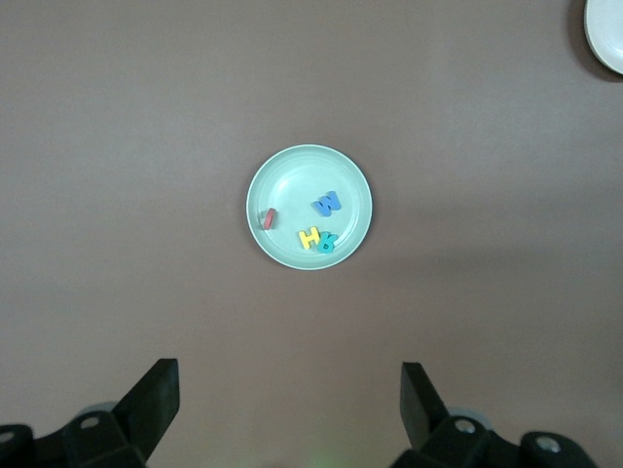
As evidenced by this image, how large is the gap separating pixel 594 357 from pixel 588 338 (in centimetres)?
3.8

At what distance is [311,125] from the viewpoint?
60.4 centimetres

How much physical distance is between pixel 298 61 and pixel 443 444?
594 millimetres

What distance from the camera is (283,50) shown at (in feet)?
1.92

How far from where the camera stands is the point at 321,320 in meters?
0.66

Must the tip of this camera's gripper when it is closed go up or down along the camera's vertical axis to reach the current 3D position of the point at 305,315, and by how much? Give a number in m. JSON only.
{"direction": "down", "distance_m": 0.071}

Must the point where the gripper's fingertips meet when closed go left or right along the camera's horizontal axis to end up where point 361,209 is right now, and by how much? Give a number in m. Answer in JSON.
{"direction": "right", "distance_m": 0.086}

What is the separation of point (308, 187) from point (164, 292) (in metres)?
0.30

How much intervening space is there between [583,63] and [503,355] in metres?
0.50

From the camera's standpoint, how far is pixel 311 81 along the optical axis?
59.3cm

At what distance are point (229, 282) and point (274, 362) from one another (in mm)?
164

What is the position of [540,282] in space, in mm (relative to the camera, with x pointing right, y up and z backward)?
(397, -77, -657)

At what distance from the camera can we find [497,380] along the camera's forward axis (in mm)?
683

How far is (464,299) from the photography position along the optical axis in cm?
65.8

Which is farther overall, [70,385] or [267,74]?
[70,385]

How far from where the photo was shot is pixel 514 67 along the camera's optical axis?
597mm

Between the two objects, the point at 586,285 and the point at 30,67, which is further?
the point at 586,285

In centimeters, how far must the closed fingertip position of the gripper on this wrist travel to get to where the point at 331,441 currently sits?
61.8

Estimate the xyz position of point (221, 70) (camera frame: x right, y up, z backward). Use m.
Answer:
(-0.146, 0.262, -0.587)

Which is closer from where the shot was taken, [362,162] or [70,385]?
[362,162]

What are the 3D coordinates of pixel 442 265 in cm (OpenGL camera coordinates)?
(22.0, -4.7, -64.7)

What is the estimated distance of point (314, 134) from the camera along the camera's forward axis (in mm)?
606

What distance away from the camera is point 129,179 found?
0.61 metres

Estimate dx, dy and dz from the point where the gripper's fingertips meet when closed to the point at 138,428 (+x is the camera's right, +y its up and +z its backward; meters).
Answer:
(-0.045, 0.002, 0.047)

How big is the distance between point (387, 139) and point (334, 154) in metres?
0.09
